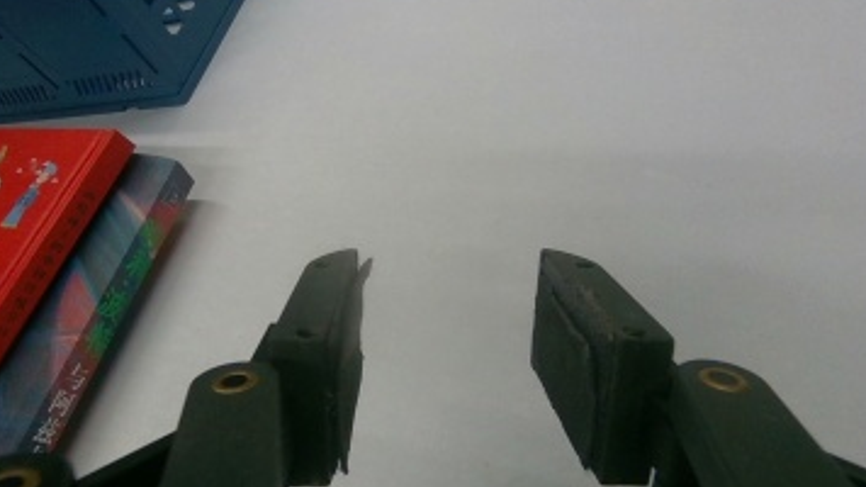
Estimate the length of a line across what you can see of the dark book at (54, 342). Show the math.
True size ≈ 3.0 cm
Edges: (28, 326), (96, 369)
Size in pixels = sqrt((96 - 28)^2 + (369 - 326)^2) = 80 px
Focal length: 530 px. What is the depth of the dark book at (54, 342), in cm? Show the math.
Depth = focal length * true size / size in pixels = 530 * 3.0 / 80 = 19.9 cm
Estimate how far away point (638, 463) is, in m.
0.075
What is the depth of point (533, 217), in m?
0.185
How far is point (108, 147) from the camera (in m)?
0.217
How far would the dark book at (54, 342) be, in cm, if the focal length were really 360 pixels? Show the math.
Depth = focal length * true size / size in pixels = 360 * 3.0 / 80 = 13.5 cm
